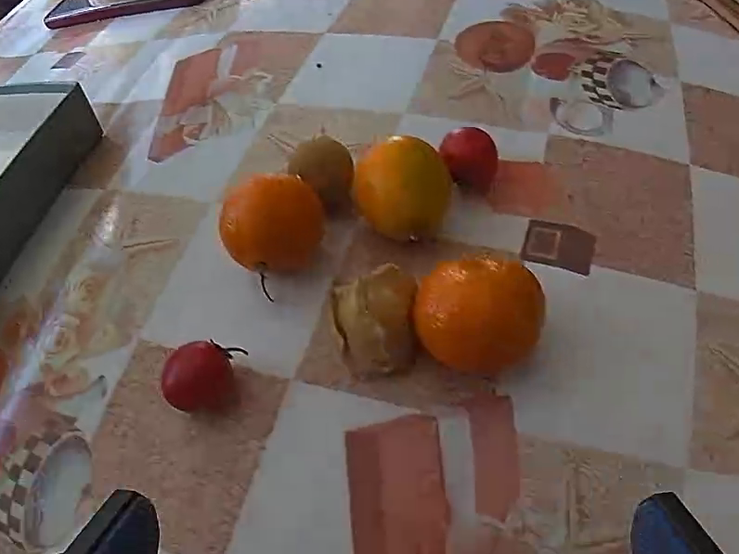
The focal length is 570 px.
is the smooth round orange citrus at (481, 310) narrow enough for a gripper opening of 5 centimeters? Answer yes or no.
Yes.

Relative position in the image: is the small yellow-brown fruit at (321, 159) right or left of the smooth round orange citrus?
Left.

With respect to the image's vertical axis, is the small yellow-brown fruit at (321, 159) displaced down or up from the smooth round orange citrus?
Up.

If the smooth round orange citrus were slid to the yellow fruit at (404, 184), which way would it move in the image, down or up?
Up.

